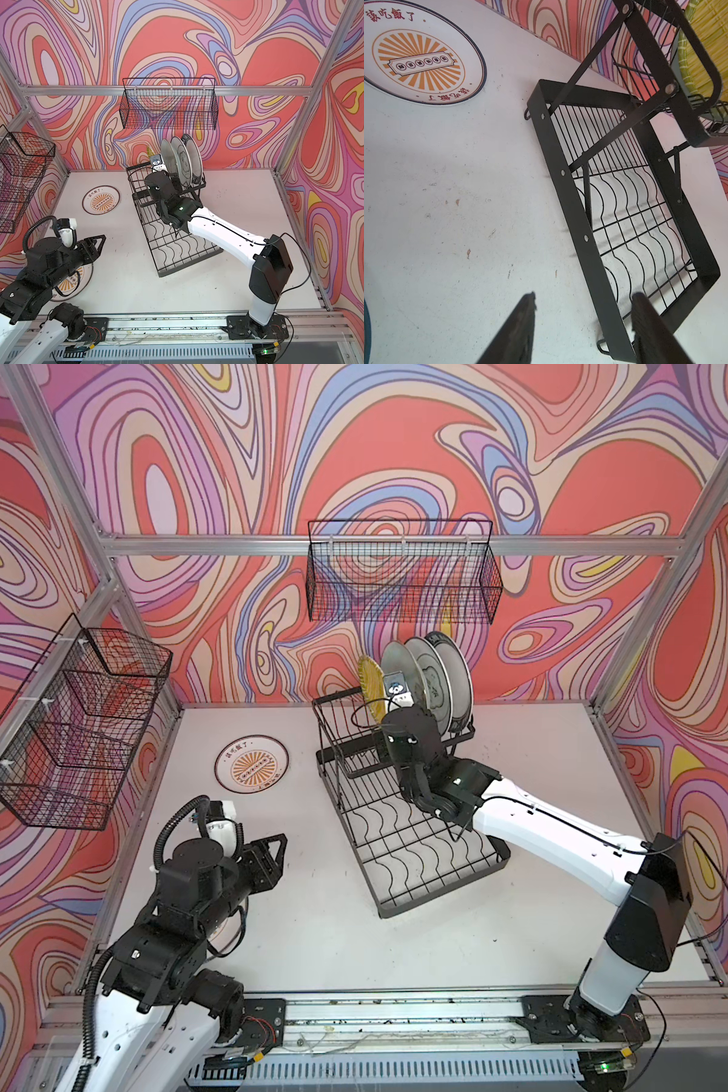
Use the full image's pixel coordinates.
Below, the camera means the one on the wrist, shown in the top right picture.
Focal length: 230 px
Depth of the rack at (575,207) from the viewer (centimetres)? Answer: Approx. 32.4 centimetres
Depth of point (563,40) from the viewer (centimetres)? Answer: Approx. 57.5 centimetres
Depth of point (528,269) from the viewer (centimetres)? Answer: Approx. 32.2 centimetres
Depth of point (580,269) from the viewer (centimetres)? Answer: Approx. 35.4 centimetres
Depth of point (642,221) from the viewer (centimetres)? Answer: Approx. 43.8 centimetres
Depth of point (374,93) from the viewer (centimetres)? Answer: Approx. 33.1 centimetres
